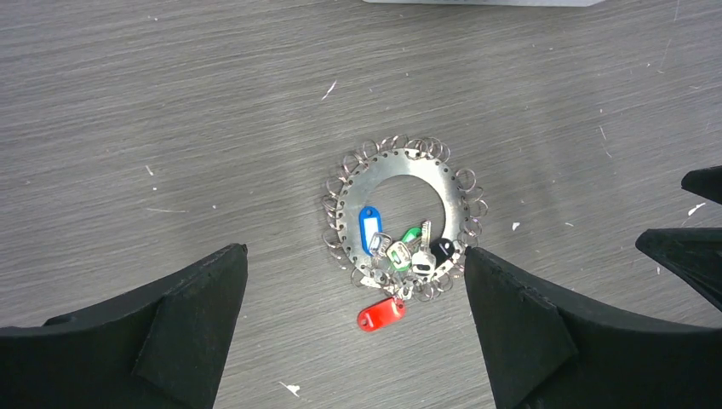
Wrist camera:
Checking pixel (577, 259) against pixel (213, 160), the one with less depth is pixel (213, 160).
Checking pixel (138, 365) against pixel (121, 152), the one with less depth is pixel (138, 365).
Checking pixel (501, 55) against pixel (169, 371), the one with less depth is pixel (169, 371).
A straight line from pixel (138, 365) to pixel (213, 160) would be 299 mm long.
From where the picture was taken, pixel (171, 384) is about 89 mm away.
